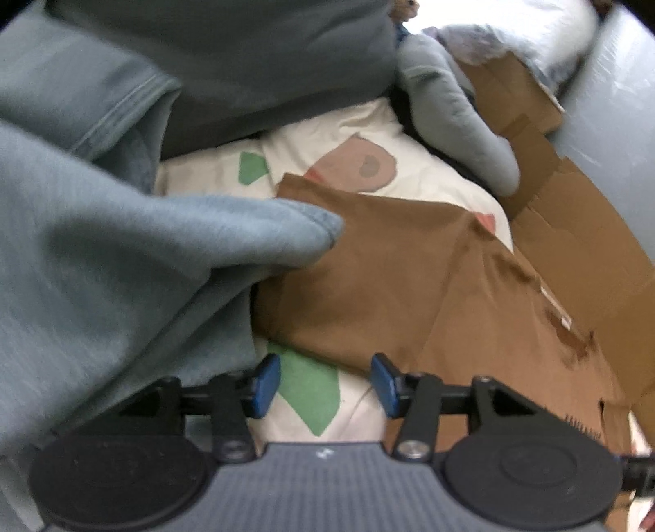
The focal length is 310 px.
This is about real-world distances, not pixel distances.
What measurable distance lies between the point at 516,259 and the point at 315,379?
0.325 metres

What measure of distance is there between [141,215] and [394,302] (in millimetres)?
189

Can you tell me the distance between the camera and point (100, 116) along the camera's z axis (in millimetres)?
108

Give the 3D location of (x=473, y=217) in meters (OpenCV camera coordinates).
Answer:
(0.168, -0.075, 0.300)

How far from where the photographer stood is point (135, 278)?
0.085m

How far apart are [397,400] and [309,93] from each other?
12.70 inches

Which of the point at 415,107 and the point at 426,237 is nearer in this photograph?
the point at 426,237

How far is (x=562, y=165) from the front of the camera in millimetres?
403

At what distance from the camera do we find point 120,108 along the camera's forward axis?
121 millimetres

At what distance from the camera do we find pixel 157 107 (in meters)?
0.161

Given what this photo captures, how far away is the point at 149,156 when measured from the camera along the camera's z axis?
0.167 metres

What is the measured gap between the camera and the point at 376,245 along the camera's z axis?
0.857ft

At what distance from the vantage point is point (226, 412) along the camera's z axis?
0.239 feet

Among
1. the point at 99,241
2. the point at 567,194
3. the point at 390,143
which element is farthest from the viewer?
the point at 567,194

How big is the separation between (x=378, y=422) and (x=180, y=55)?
1.076ft

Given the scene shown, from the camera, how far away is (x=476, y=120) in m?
0.328

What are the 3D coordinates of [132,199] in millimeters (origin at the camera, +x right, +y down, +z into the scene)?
(-61, -27, 78)

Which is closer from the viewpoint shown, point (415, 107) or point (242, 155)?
point (242, 155)

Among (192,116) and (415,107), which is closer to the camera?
(192,116)

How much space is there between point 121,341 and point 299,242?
0.277ft

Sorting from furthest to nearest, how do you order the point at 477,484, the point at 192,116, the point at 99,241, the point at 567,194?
the point at 567,194 > the point at 192,116 > the point at 99,241 > the point at 477,484

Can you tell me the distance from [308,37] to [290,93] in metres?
0.069

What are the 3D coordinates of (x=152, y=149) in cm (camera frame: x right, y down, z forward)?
(-11.9, -9.3, 16.8)
